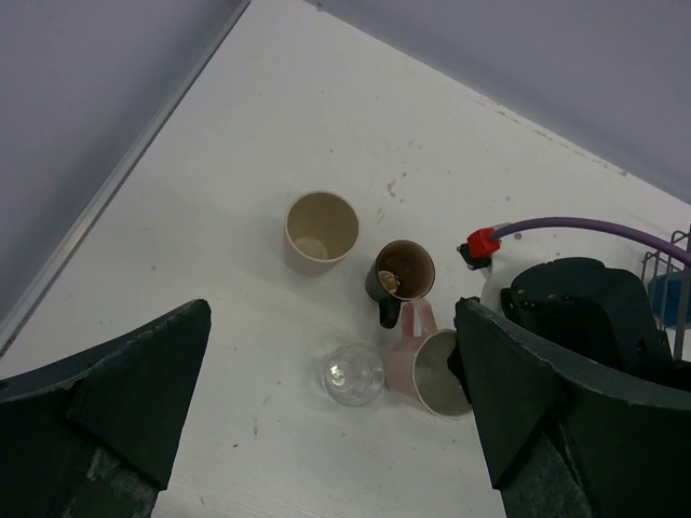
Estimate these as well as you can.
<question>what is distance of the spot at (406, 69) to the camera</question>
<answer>65.4 centimetres.</answer>
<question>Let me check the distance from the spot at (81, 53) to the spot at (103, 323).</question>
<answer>26.8 centimetres.</answer>
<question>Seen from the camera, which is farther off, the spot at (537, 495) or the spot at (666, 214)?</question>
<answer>The spot at (666, 214).</answer>
